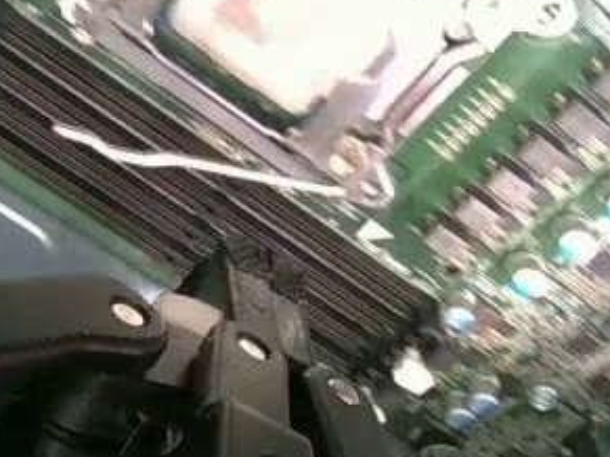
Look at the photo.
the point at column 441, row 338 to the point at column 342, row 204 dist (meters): 0.04
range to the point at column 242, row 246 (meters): 0.15
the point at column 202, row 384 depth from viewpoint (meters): 0.11
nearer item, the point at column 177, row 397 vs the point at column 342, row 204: point at column 177, row 397
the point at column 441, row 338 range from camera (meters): 0.22
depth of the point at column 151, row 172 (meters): 0.22
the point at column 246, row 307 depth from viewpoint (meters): 0.13
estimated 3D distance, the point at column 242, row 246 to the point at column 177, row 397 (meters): 0.05
